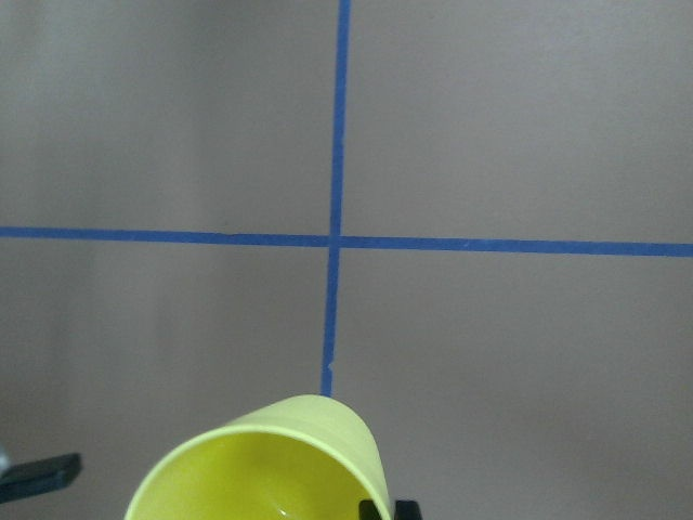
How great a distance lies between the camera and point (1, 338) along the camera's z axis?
0.478 meters

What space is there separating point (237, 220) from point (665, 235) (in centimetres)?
34.3

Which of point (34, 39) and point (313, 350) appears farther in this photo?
point (34, 39)

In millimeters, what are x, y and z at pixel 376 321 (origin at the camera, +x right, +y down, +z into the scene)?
(24, 52, 414)

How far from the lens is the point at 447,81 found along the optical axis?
0.410 m

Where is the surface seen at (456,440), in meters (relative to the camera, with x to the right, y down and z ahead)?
(0.087, 0.145, 0.398)

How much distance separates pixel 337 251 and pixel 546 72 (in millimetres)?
221

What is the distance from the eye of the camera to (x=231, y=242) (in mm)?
440

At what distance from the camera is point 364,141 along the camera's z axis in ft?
1.380

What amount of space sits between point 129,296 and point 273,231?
0.486 feet

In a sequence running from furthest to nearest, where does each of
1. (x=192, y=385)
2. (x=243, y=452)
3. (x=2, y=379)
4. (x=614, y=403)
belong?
(x=2, y=379), (x=192, y=385), (x=614, y=403), (x=243, y=452)

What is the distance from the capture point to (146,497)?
0.534 feet

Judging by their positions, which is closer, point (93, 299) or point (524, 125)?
point (524, 125)

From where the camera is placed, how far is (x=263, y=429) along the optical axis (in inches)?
6.17

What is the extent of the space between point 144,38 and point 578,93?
0.383 meters

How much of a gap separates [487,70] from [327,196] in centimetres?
16.5

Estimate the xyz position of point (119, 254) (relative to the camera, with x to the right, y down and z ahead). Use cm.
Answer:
(-20.8, -0.4, 45.8)

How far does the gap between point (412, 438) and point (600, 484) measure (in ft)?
0.476

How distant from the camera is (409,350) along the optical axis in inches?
16.05

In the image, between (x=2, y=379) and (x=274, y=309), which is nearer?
(x=274, y=309)

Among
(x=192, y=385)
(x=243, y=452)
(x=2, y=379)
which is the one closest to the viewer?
(x=243, y=452)

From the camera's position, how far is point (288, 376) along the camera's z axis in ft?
1.395

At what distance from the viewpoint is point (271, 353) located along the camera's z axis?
16.88 inches
